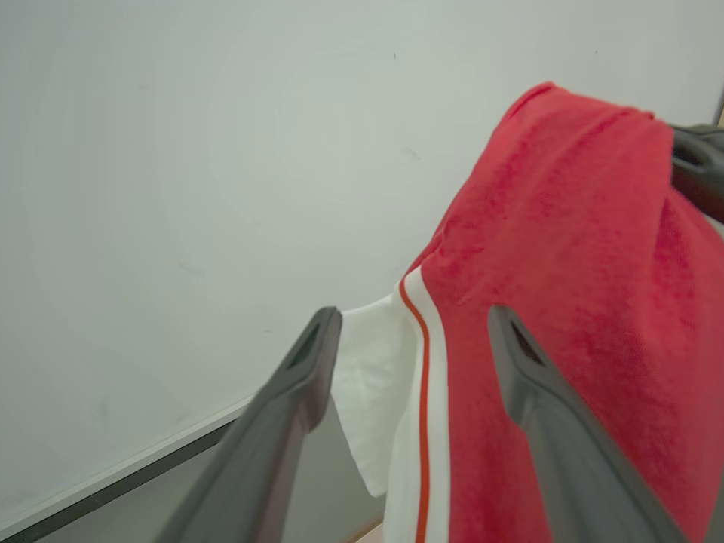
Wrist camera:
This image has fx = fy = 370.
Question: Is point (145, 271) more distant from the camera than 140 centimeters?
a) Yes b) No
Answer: b

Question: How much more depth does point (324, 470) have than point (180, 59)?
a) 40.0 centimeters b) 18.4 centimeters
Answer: b

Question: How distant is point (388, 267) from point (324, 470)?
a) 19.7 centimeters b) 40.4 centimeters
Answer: b

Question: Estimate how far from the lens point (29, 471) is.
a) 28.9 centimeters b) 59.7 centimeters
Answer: b

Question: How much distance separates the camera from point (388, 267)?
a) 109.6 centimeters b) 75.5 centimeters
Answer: b

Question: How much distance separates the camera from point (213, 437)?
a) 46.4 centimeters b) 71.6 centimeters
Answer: b

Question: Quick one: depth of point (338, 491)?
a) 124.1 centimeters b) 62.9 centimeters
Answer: b

